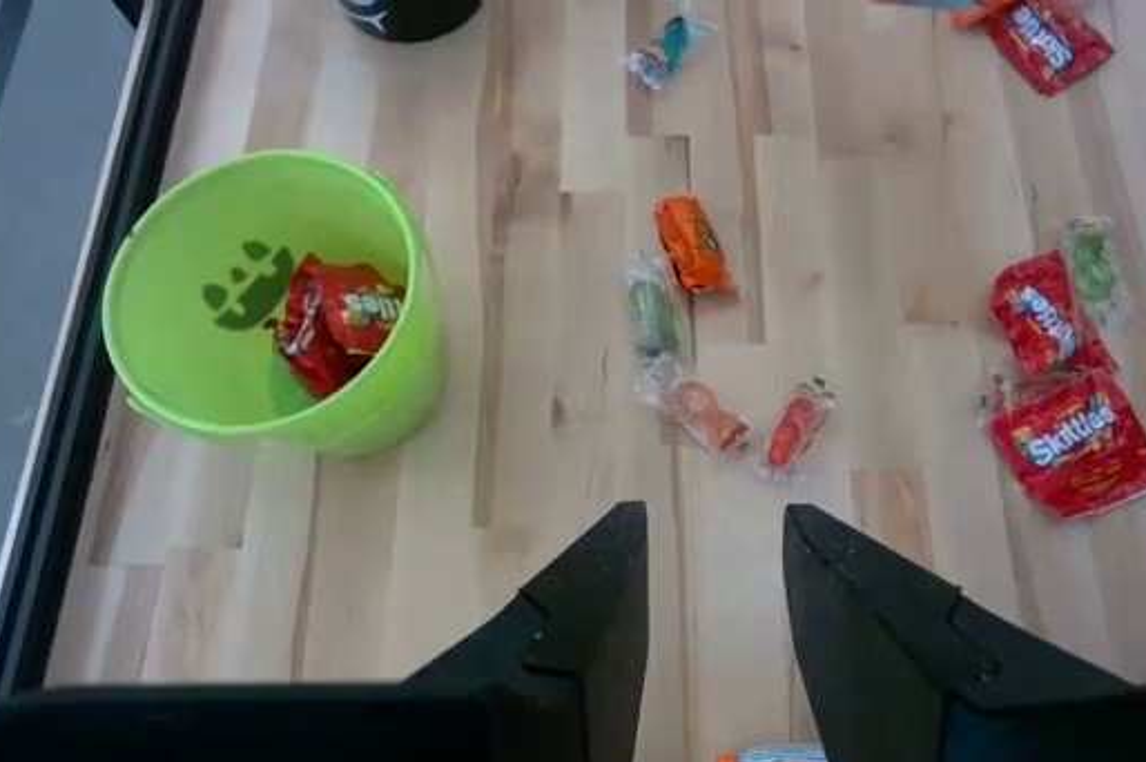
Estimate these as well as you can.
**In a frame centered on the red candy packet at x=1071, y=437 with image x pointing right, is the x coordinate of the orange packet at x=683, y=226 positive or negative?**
Negative

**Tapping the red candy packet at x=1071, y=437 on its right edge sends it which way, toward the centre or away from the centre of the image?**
Toward the centre

